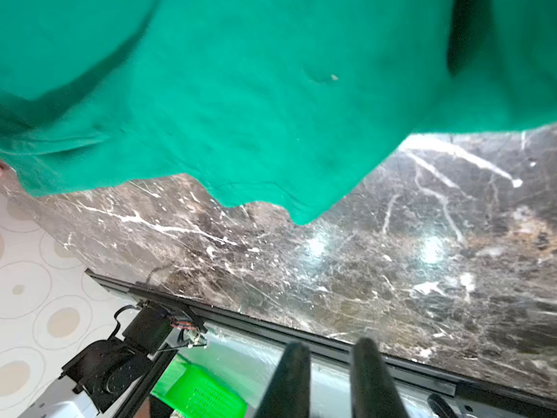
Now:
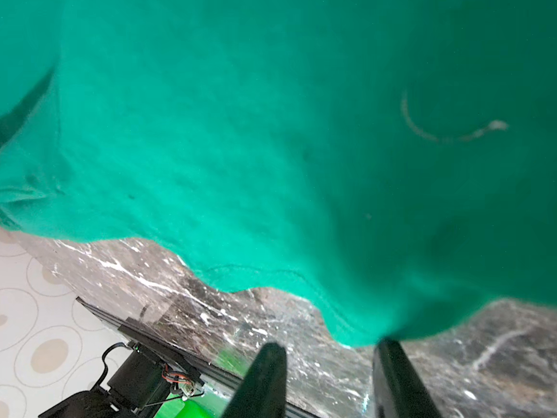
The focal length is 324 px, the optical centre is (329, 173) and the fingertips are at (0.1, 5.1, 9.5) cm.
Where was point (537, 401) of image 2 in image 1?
[418, 247]
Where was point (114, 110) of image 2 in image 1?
[167, 74]
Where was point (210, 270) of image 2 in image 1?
[218, 187]
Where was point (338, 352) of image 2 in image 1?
[308, 249]
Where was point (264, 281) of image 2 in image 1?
[253, 195]
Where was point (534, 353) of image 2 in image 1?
[407, 209]
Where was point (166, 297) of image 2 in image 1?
[177, 240]
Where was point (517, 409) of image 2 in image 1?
[412, 259]
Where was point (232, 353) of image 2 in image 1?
[231, 285]
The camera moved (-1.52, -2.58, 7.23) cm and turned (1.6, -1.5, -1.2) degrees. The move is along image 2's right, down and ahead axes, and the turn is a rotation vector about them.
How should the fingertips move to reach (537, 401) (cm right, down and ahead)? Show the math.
Match in image 1: (418, 247)
Lens distortion: small
Corrected for the turn = (418, 247) rotated by (-1.6, 1.5, 1.2) degrees = (426, 259)
Parallax in y = 259 − 401 = -142 px
Pixels from centre = 259 − 173 = 86 px
Depth = (focal length × move down − pixels from centre × move ahead) ÷ parallax = (324 × (-2.58) − 86 × 7.23) ÷ (-142) = (-835.92 − 621.78) ÷ (-142) = -1457.7 ÷ (-142) = 10.3 cm
Right of the camera ≈ 6.6 cm
Down from the camera ≈ 6.8 cm
From the fingertips = (right, down, depth) − fingertips = (6.6, 6.8, 10.3) − (0.1, 5.1, 9.5) = (6.5, 1.7, 0.8) cm
Between the fingers? no
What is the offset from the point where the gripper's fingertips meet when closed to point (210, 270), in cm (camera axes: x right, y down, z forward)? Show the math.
Match in image 1: (218, 187)
Lens distortion: small
Corrected for the turn = (218, 187) rotated by (-1.6, 1.5, 1.2) degrees = (227, 194)
Parallax in y = 194 − 270 = -76 px
Pixels from centre = 194 − 173 = 21 px
Depth = (focal length × move down − pixels from centre × move ahead) ÷ parallax = (324 × (-2.58) − 21 × 7.23) ÷ (-76) = (-835.92 − 151.83) ÷ (-76) = -987.75 ÷ (-76) = 13.0 cm
Right of the camera ≈ -4.8 cm
Down from the camera ≈ 3.6 cm
From the fingertips = (right, down, depth) − fingertips = (-4.8, 3.6, 13.0) − (0.1, 5.1, 9.5) = (-4.9, -1.5, 3.5) cm
Between the fingers? no
